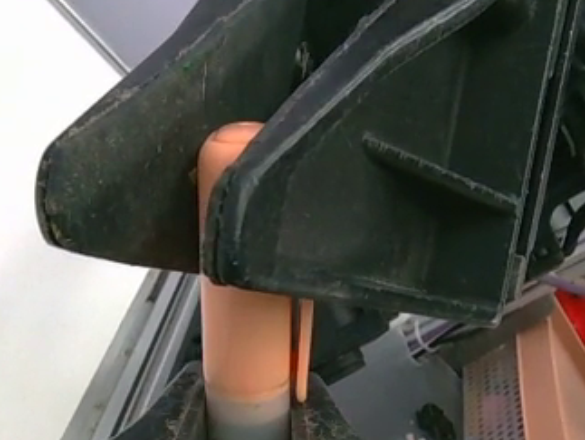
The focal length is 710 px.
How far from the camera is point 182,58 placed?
4.82 inches

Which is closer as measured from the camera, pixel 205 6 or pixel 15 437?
pixel 205 6

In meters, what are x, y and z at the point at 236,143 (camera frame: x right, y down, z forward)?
(-0.009, -0.011, 0.109)

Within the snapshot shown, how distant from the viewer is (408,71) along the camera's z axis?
0.413 ft

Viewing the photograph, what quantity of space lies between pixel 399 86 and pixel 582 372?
0.879 m

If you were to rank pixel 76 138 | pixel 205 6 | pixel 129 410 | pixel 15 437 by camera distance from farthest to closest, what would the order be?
pixel 129 410 > pixel 15 437 > pixel 205 6 > pixel 76 138

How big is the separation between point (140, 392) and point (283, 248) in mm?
374

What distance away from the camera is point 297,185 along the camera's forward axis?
104 mm

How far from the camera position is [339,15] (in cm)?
16.9

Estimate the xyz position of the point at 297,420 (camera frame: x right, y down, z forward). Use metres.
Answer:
(0.001, 0.031, 0.107)

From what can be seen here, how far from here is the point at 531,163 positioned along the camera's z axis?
0.515 ft

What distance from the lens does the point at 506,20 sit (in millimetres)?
144

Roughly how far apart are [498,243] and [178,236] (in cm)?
6.6

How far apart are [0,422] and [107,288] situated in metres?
0.140

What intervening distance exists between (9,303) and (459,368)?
2.030ft

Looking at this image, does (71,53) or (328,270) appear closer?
(328,270)

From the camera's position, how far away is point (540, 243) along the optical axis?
0.898 ft

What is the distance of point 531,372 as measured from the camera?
0.750m

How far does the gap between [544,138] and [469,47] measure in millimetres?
29

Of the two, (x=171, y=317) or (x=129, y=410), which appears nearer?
(x=129, y=410)

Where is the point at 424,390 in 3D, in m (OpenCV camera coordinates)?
(0.151, 0.195, 0.795)

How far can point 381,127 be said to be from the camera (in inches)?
4.73

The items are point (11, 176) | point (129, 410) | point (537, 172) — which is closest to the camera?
point (537, 172)
